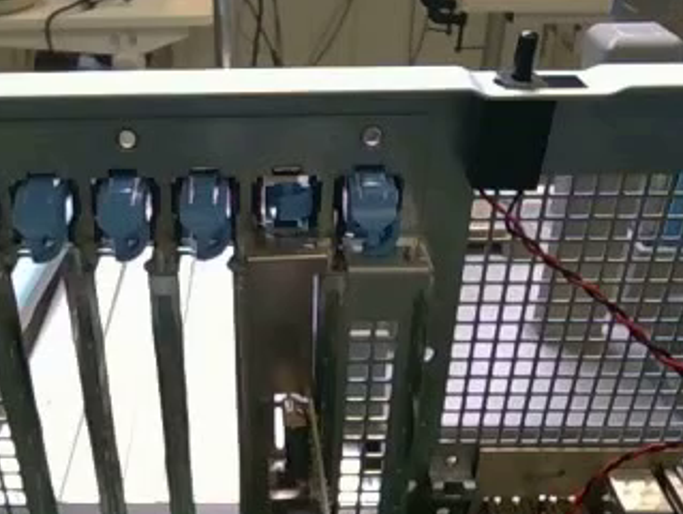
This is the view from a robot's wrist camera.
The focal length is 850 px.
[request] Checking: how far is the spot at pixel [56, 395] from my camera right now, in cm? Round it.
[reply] The estimated depth of the spot at pixel [56, 395] from the camera is 35 cm.
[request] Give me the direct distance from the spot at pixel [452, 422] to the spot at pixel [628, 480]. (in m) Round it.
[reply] distance from the spot at pixel [452, 422] to the spot at pixel [628, 480] is roughly 0.06 m
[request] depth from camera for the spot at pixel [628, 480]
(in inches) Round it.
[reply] From the lens, the spot at pixel [628, 480] is about 10 in away.
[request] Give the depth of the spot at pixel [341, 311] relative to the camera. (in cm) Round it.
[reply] The estimated depth of the spot at pixel [341, 311] from the camera is 21 cm.
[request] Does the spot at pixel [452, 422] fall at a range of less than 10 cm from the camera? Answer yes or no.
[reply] No
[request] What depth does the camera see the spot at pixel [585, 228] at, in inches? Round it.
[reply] The spot at pixel [585, 228] sits 9 in from the camera.
